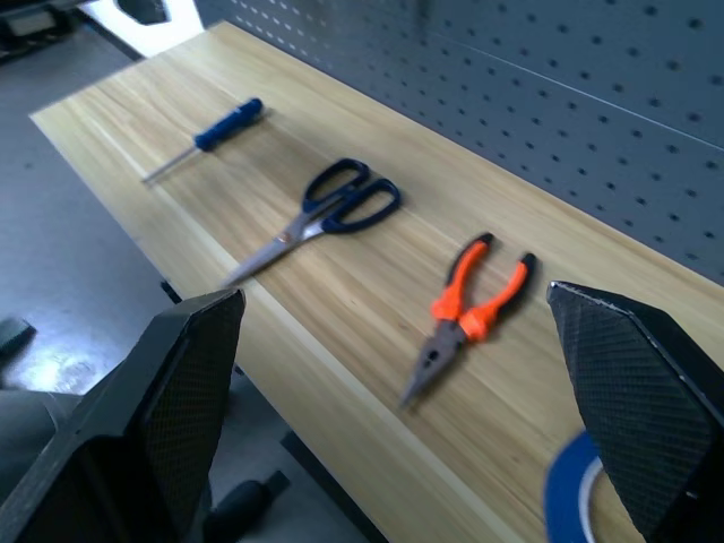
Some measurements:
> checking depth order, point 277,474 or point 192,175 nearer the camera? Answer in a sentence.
That would be point 192,175.
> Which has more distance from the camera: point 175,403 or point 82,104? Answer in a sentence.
Point 82,104 sits farther back.
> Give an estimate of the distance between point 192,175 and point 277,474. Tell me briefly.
Looks like 26.8 inches.
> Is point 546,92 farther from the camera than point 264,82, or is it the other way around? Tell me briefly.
Point 264,82.
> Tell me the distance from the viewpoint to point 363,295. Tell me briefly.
About 13.6 inches from the camera.
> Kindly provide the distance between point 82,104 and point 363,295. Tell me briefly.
Around 17.9 inches, point to point.
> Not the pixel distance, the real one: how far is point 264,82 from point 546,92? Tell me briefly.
Roughly 13.2 inches in a straight line.
